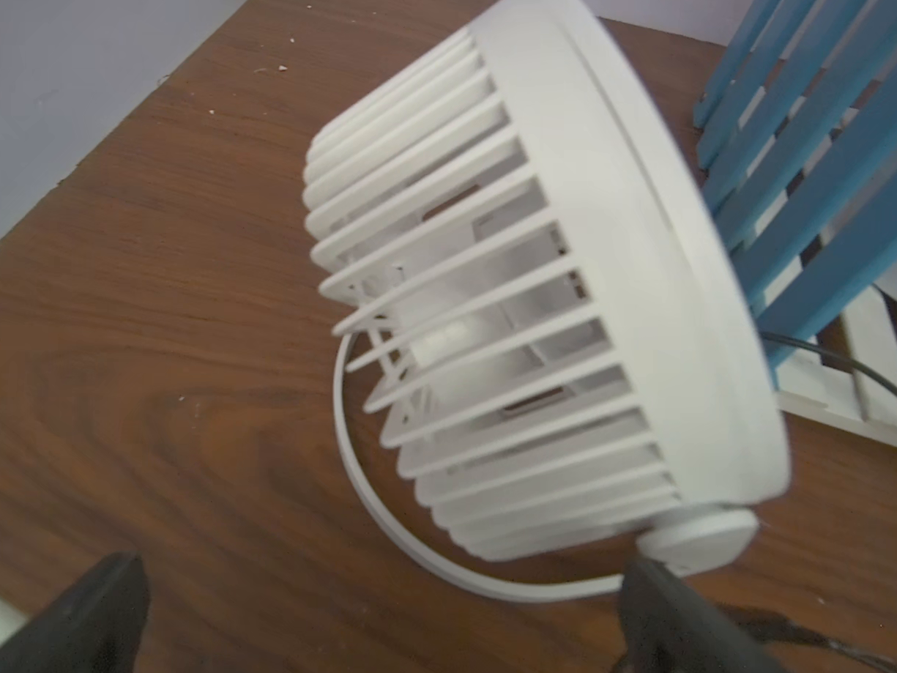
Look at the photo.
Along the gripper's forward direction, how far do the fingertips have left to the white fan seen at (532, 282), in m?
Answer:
0.024m
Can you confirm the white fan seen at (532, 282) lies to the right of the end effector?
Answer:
yes
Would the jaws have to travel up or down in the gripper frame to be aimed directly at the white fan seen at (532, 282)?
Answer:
up
